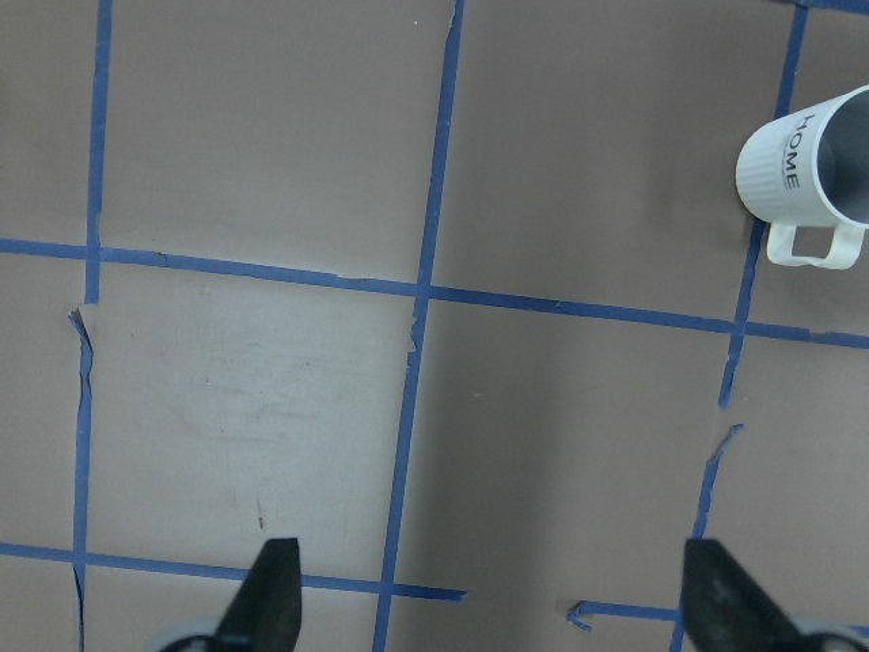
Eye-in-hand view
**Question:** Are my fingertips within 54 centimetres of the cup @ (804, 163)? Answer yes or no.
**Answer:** Yes.

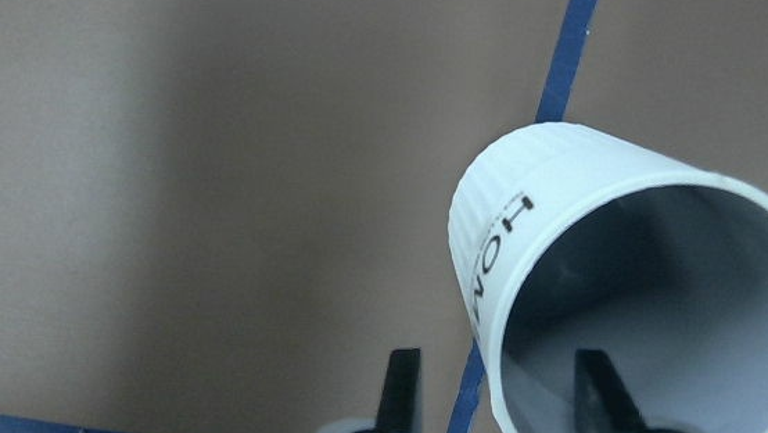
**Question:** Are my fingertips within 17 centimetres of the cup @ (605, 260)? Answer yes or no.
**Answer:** Yes.

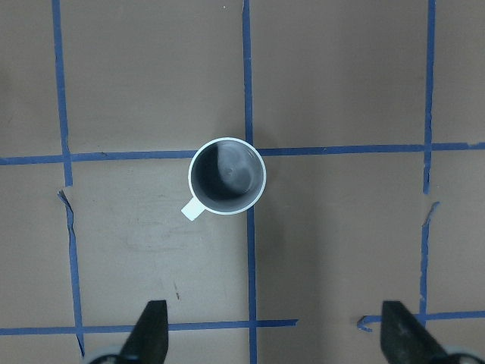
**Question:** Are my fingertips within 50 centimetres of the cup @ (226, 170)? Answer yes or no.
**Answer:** Yes.

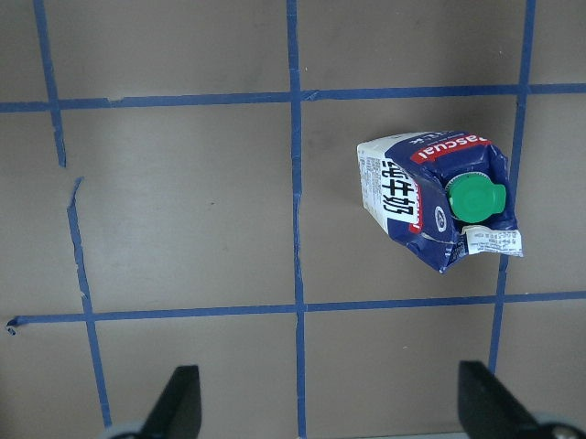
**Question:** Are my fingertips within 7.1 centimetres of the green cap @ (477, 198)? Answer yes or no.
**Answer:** No.

